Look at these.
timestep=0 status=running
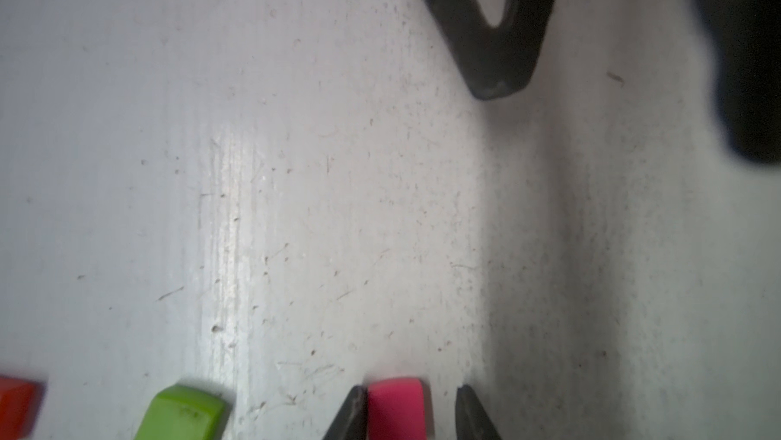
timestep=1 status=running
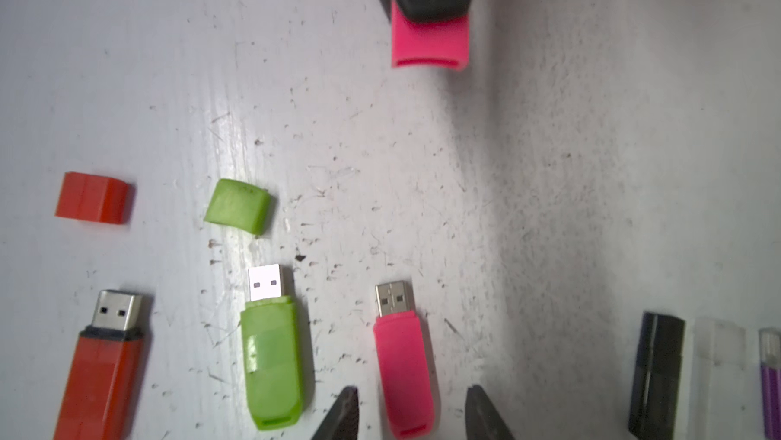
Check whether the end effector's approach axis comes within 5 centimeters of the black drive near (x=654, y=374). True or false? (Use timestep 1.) False
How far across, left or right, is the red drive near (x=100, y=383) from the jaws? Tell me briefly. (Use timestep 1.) 10.9 centimeters to the left to line up with the red drive near (x=100, y=383).
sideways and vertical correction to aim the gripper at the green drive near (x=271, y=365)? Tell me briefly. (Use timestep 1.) Go 5.2 centimeters to the left and 0.0 centimeters up.
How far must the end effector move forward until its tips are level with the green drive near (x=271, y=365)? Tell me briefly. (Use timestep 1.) Around 1.3 centimeters to go.
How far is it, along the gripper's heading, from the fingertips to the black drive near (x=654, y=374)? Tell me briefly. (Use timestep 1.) Approximately 2.5 centimeters.
